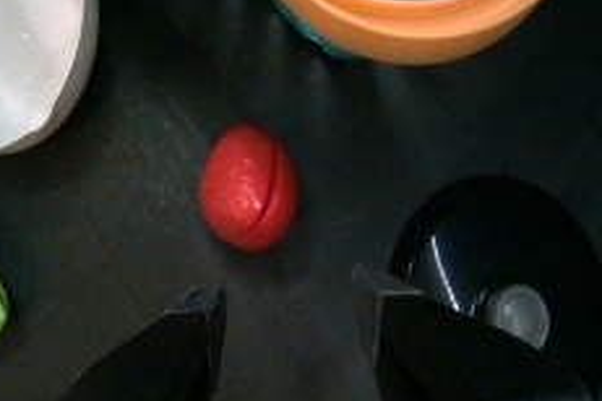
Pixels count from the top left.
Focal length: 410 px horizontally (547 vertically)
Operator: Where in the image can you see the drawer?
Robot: I'd need a view that shows the drawer, and this one doesn't.
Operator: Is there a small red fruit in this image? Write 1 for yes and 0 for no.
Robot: 1
